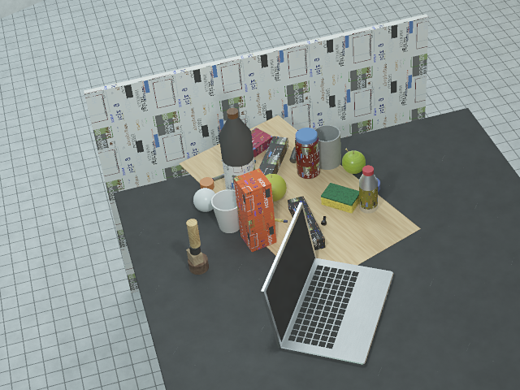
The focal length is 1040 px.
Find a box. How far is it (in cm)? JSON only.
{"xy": [255, 210], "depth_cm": 269.4}
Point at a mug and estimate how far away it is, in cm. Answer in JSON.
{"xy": [329, 146], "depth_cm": 295.6}
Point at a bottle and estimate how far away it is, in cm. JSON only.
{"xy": [236, 148], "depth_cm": 276.9}
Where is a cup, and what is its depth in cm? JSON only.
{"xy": [226, 210], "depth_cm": 277.3}
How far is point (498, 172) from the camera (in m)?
2.947
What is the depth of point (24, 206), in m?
4.182
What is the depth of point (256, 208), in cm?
269.2
